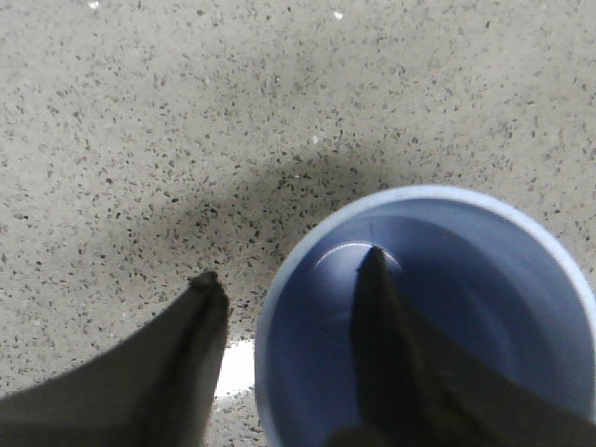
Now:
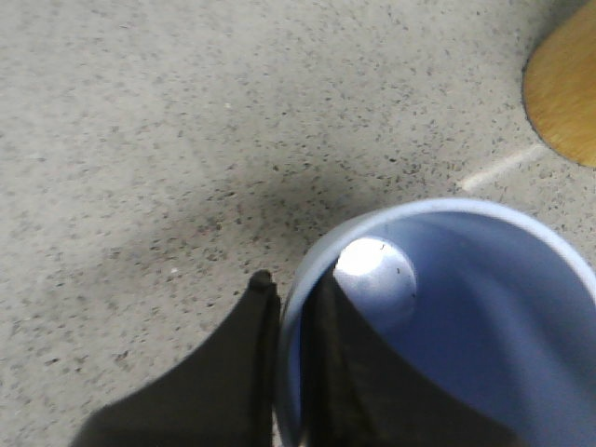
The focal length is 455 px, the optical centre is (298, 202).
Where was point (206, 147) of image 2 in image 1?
[513, 45]
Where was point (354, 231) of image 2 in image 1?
moved
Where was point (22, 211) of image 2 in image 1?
[307, 66]
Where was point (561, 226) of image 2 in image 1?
out of view
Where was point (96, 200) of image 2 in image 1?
[386, 73]
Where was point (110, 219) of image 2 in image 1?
[396, 97]
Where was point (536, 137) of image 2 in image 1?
out of view
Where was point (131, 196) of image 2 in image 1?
[424, 78]
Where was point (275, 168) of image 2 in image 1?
[584, 87]
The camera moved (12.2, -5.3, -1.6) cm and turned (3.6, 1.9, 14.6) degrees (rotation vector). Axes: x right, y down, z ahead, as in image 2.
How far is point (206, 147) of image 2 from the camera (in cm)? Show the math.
In image 1: (513, 45)
Lens distortion: small
Corrected for the turn = (513, 45) rotated by (-3.6, -1.9, -14.6) degrees = (449, 33)
Disparity in x = 449 - 206 = 243 px
Pixels from centre = 449 - 298 = 151 px
Depth = (focal length * move right - pixels from centre * move ahead) / disparity = (455 * 12.2 - 151 * (-1.6)) / 243 = (5551 - (-241.6)) / 243 = 5792.6 / 243 = 23.8 cm
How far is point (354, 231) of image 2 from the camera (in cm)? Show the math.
In image 1: it moved, so can't triangulate
Estimated depth ≈ 11.1 cm
